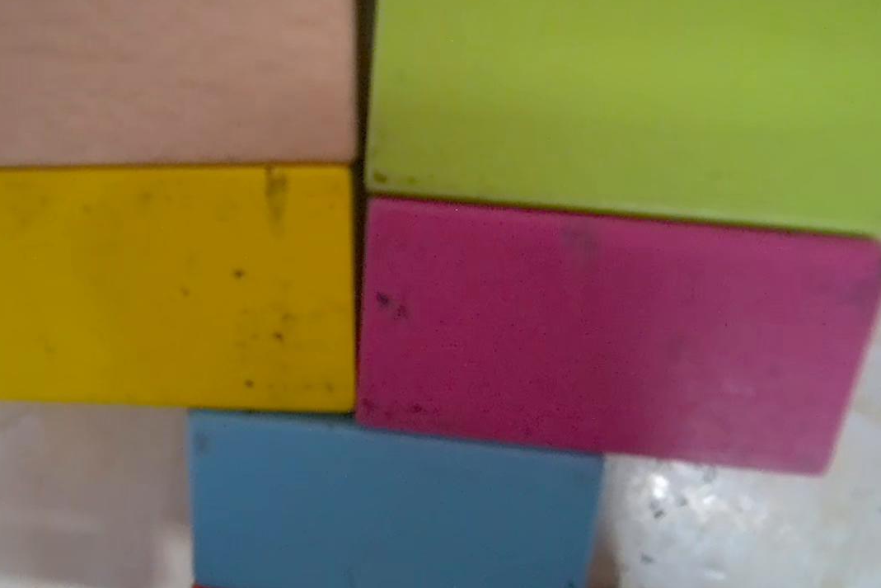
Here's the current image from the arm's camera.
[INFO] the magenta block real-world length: 59 mm
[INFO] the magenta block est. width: 28 mm
